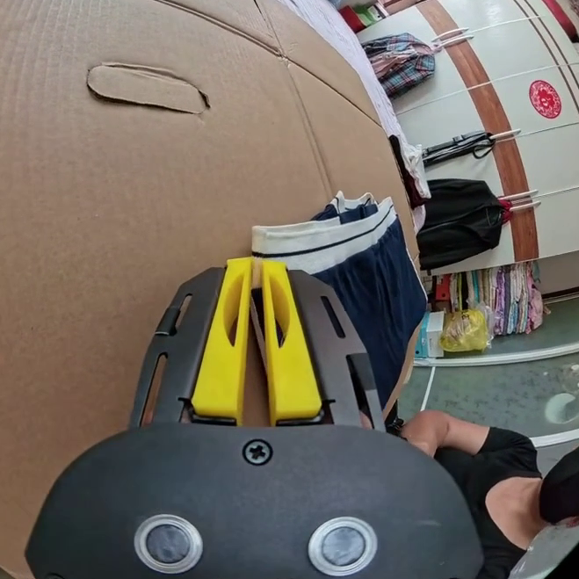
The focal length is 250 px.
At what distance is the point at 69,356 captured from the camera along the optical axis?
10.5 cm

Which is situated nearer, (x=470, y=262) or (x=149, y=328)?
(x=149, y=328)

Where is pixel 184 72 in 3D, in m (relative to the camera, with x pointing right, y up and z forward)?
(-0.100, 0.221, 0.173)

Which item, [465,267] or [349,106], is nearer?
[349,106]

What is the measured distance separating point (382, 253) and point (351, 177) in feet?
0.539

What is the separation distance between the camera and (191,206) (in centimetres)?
18.0

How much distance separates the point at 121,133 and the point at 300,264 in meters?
0.210

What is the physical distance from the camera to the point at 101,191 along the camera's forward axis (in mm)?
123

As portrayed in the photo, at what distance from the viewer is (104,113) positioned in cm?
11.7

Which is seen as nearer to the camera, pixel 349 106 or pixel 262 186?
pixel 262 186

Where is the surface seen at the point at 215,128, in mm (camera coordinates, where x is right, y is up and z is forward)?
(-70, 160, 205)

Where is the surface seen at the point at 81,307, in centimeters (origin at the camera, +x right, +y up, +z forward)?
(-12.2, -1.5, 11.3)

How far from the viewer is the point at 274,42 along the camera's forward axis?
1.046 feet

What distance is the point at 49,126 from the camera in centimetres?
8.7

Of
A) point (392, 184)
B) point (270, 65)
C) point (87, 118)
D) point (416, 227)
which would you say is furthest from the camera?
point (416, 227)

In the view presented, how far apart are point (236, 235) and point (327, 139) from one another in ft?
1.055

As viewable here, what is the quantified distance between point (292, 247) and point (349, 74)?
88.6 cm

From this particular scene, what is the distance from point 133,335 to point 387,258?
0.484 metres

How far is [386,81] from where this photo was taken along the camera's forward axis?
5.620ft

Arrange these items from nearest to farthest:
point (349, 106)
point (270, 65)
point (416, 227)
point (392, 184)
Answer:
point (270, 65) < point (349, 106) < point (392, 184) < point (416, 227)

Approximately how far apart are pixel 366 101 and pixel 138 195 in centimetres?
102.1

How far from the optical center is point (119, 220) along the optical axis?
0.439ft

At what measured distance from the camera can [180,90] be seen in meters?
0.171
